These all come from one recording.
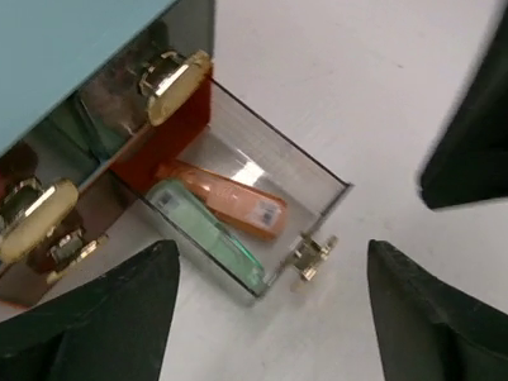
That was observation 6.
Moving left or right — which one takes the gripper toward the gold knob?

left

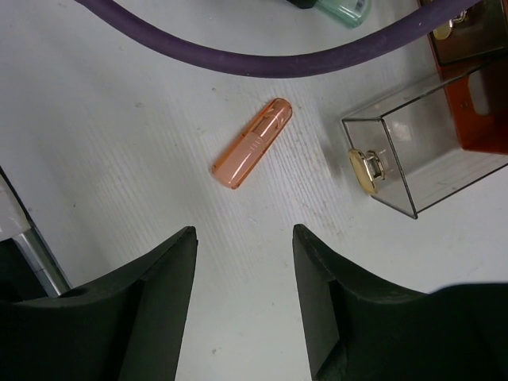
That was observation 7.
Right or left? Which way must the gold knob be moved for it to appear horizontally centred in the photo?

left

